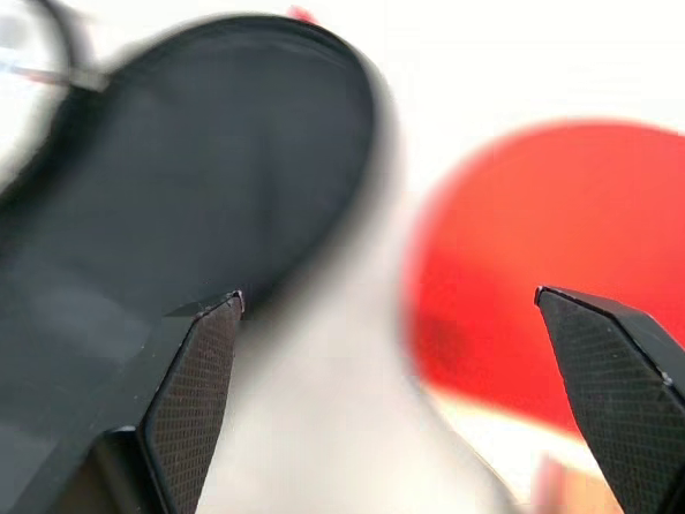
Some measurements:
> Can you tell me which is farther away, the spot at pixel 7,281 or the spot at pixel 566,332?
The spot at pixel 7,281.
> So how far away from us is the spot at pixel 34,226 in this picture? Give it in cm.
About 21 cm.
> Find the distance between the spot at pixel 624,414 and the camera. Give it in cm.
About 7 cm.
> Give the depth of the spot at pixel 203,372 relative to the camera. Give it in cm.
About 8 cm.
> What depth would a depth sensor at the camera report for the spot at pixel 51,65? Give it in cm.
About 26 cm.
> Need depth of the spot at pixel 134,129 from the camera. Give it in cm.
About 24 cm.
